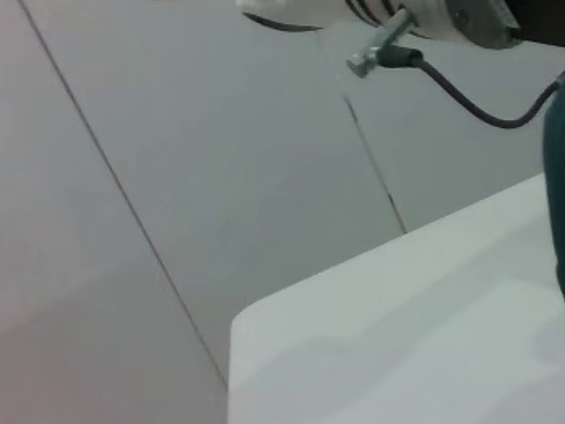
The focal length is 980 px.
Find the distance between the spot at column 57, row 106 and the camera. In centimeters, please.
The distance from the camera to the spot at column 57, row 106 is 144.0 cm.
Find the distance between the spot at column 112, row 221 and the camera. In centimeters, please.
The distance from the camera to the spot at column 112, row 221 is 149.3 cm.
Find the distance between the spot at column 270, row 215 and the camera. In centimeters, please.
The distance from the camera to the spot at column 270, row 215 is 148.7 cm.
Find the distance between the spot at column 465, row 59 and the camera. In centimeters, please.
The distance from the camera to the spot at column 465, row 59 is 140.0 cm.
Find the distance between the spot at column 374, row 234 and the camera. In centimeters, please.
The distance from the camera to the spot at column 374, row 234 is 149.6 cm.
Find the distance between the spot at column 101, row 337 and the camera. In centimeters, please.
The distance from the camera to the spot at column 101, row 337 is 155.3 cm.
